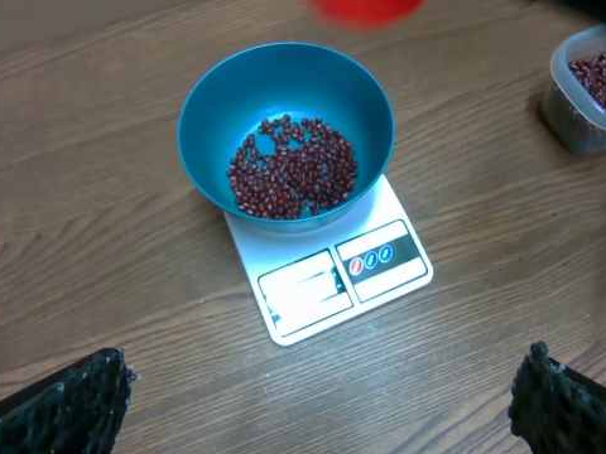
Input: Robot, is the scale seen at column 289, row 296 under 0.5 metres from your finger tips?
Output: Yes.
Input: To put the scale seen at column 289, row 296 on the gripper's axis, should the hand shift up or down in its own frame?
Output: Down.
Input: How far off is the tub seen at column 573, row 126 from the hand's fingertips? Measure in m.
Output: About 0.408 metres.
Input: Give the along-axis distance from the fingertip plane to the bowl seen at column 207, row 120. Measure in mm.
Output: About 278 millimetres.
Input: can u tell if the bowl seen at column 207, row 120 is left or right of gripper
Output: Left.
